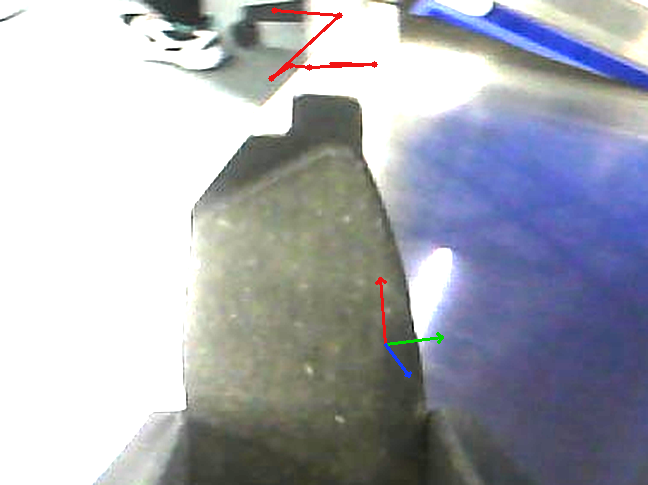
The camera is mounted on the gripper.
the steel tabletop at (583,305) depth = 415 mm
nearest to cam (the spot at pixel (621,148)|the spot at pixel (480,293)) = the spot at pixel (480,293)
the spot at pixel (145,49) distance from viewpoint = 1906 mm
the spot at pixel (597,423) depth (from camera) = 371 mm
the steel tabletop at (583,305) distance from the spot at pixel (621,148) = 120 mm
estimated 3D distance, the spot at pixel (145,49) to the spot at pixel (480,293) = 1625 mm
